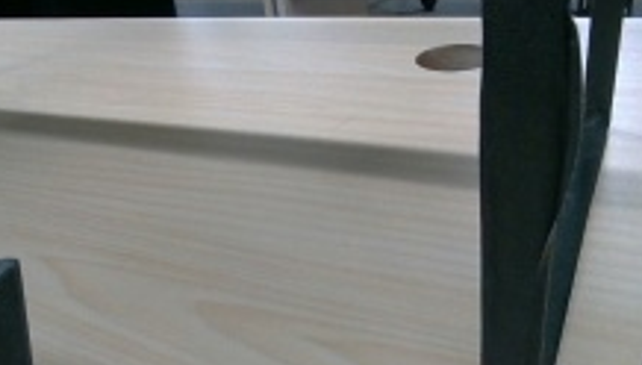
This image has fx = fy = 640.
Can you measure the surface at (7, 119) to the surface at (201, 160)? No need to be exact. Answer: 0.17 m.
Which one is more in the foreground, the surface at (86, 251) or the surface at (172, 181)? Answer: The surface at (86, 251).
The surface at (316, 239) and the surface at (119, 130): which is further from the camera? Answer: The surface at (119, 130).
